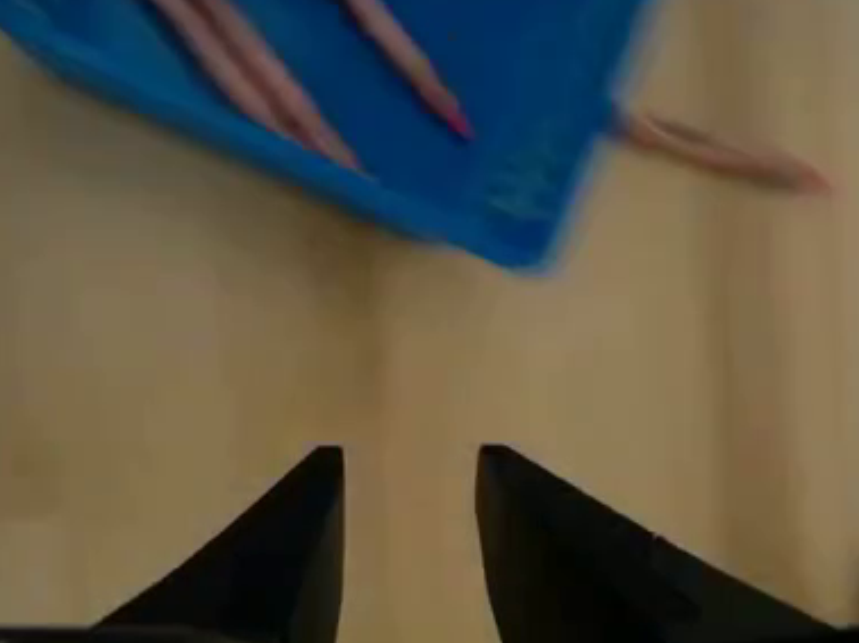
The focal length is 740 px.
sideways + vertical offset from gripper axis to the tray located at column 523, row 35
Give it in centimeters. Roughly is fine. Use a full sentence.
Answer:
The sideways and vertical offset from the gripper's axis to the tray located at column 523, row 35 is 4 centimeters right and 7 centimeters up.
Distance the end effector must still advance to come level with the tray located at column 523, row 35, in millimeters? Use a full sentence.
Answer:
Only counting the approach direction, the tray located at column 523, row 35 is forward of the fingertip plane by 147 millimeters.
